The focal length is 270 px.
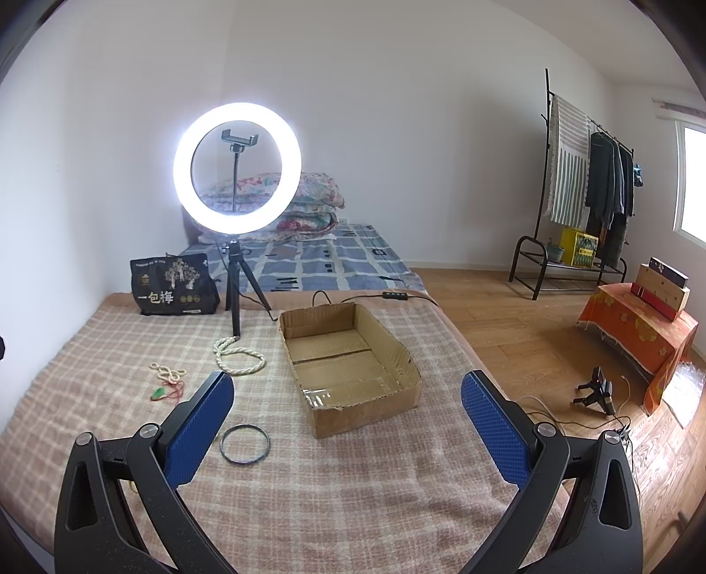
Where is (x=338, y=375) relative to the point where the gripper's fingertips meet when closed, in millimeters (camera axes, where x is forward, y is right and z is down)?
(315, -16, 101)

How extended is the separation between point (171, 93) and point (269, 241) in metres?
0.89

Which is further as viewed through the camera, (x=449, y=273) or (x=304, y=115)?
(x=449, y=273)

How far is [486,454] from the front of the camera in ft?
0.96

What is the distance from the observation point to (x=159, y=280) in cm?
55.3

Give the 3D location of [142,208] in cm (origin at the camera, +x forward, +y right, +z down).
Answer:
(75.7, -75.8, -31.3)

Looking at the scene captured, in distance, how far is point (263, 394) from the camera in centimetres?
39.6

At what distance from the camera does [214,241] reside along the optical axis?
1196mm

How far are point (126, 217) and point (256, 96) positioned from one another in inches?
46.83

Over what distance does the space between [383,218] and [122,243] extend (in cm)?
151.7

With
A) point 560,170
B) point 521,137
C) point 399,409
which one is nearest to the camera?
point 399,409

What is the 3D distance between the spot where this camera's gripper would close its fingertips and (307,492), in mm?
235

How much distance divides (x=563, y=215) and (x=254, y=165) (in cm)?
212.3

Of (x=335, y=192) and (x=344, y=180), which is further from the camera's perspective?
(x=344, y=180)

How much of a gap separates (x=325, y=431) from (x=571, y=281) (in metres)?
2.65

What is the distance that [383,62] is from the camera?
127.9 cm

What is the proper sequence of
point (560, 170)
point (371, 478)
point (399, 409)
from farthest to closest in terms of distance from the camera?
point (560, 170) > point (399, 409) > point (371, 478)

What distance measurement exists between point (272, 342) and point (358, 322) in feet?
0.59

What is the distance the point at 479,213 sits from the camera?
178.7 centimetres

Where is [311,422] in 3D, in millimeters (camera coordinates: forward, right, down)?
(331, -48, 171)

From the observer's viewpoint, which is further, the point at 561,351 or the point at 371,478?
the point at 561,351

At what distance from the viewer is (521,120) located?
4.792ft

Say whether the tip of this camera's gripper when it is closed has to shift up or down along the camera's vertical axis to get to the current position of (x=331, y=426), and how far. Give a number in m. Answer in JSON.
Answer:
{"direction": "down", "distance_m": 0.135}

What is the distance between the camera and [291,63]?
1.24m

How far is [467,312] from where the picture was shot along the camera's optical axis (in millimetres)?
1368

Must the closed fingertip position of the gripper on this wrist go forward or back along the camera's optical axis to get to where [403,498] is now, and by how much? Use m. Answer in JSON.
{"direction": "forward", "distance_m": 0.116}

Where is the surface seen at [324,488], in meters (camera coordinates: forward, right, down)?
(0.260, -0.027, 0.230)
